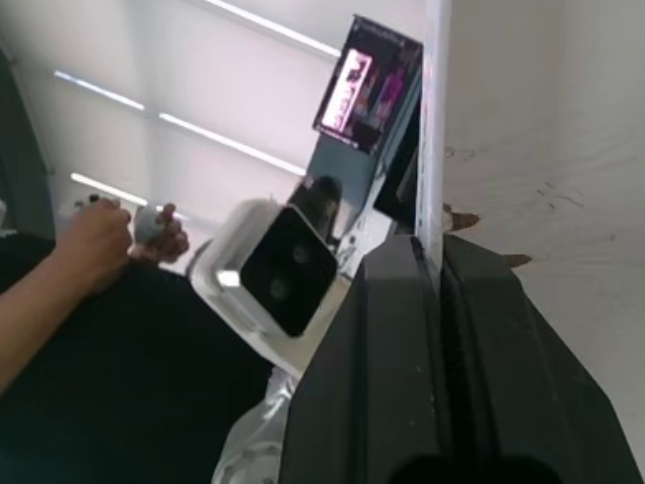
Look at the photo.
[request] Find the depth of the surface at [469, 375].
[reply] 7 cm
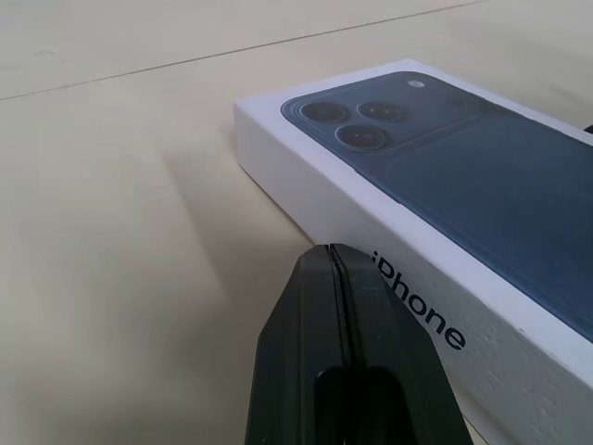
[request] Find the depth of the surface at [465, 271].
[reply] 7 cm
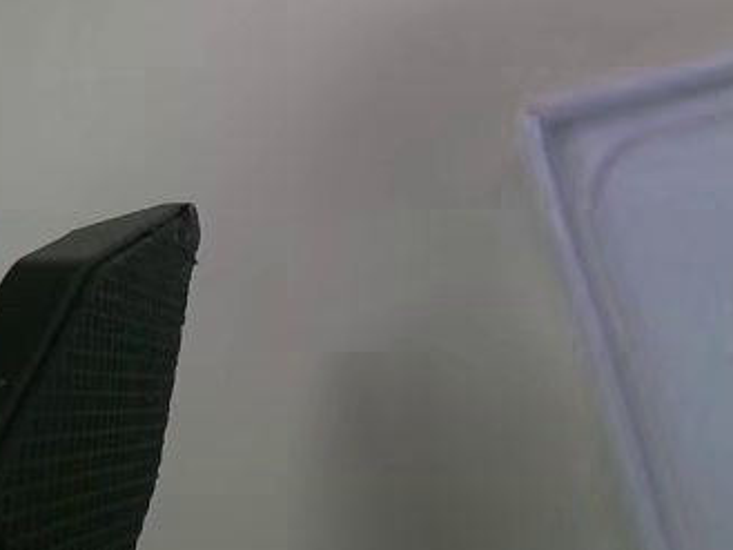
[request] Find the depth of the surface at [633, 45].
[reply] 13 cm
